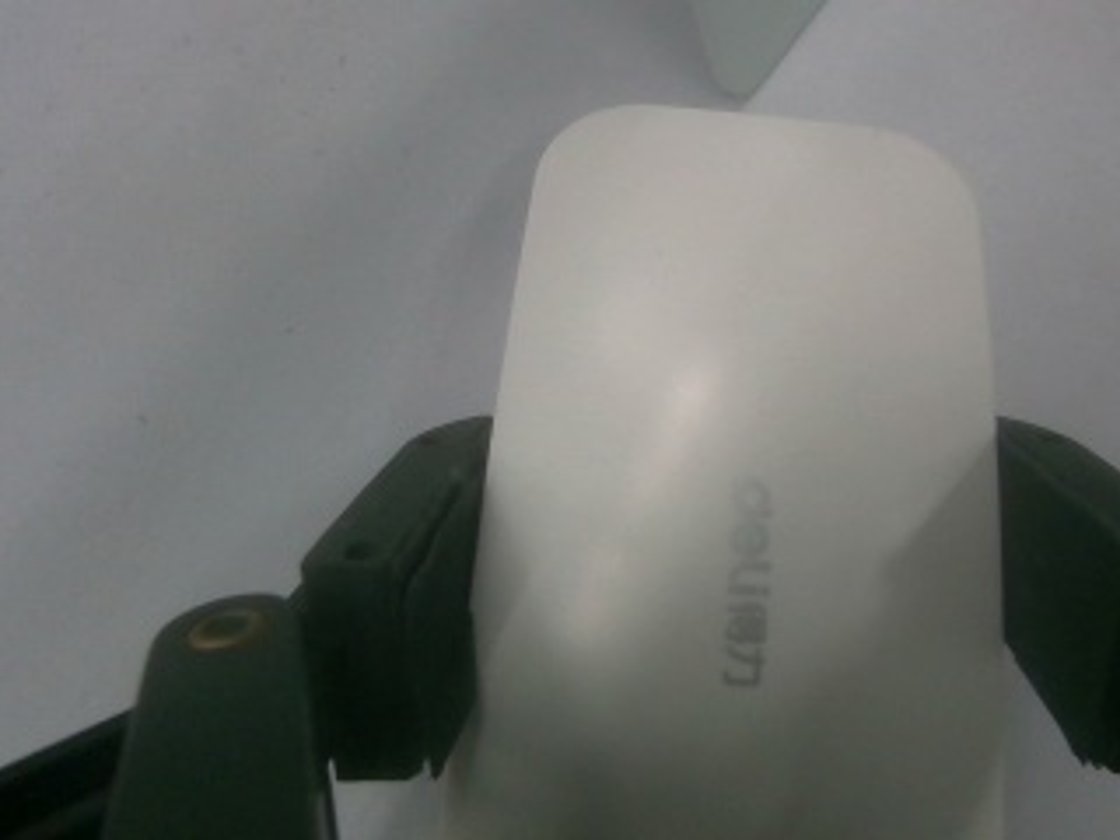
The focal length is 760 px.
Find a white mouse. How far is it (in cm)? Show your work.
Pixel: (736, 579)
Opposite edges: (488, 474), (992, 474)
Apparent span = 992 − 488 = 504 px
Actual span ≈ 5.8 cm
Distance from the camera = focal length × actual span ÷ apparent span = 760 × 5.8 ÷ 504 = 8.7 cm
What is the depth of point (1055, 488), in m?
0.08
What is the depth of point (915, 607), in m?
0.08
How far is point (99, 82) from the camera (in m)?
0.14
